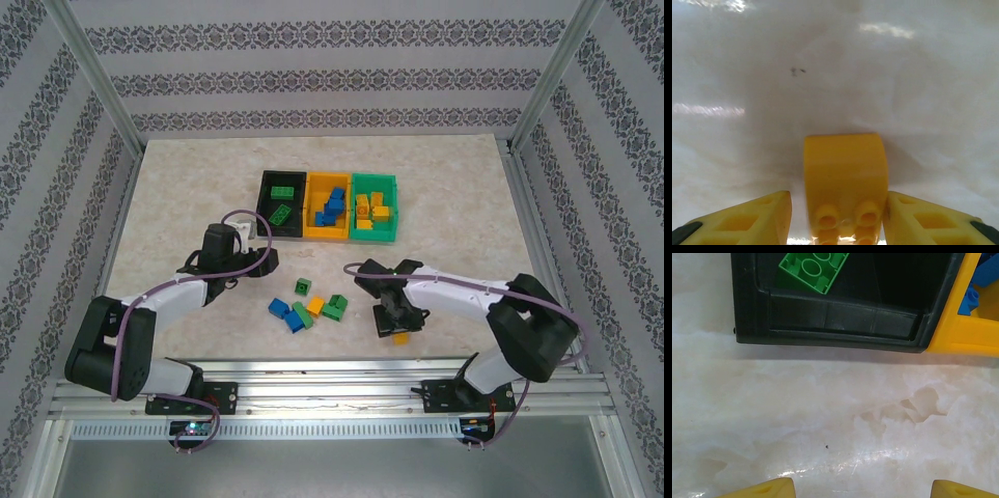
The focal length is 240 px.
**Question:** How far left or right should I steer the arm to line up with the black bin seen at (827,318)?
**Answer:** left 2.0 cm

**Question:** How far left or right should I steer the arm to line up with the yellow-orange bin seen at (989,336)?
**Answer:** right 10.0 cm

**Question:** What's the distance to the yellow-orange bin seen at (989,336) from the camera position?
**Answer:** 19.2 cm

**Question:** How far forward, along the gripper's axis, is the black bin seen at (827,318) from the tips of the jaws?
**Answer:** 7.3 cm

